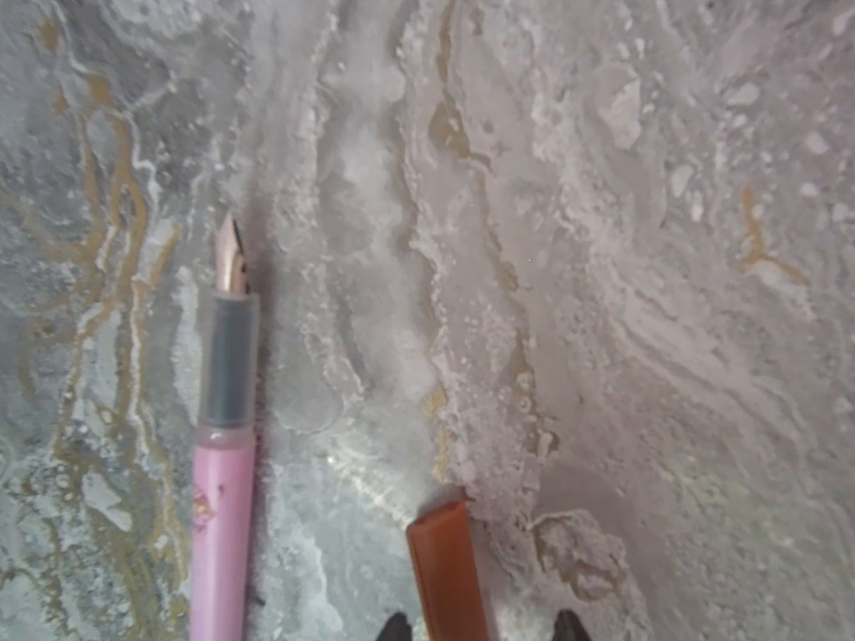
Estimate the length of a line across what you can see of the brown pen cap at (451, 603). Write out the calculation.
Physical size ≈ 1.4 cm
Edge pixels: (421, 609), (486, 597)
Size in the image = sqrt((486 - 421)^2 + (609 - 597)^2) = 66 px
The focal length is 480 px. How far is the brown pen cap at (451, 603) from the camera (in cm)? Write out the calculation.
Depth = focal length * physical size / size in the image = 480 * 1.4 / 66 = 10.2 cm
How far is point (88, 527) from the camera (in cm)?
12.0
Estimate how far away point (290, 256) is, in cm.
10.3
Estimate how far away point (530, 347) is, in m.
0.099
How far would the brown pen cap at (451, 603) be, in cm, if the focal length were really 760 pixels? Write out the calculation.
Depth = focal length * physical size / size in the image = 760 * 1.4 / 66 = 16.1 cm
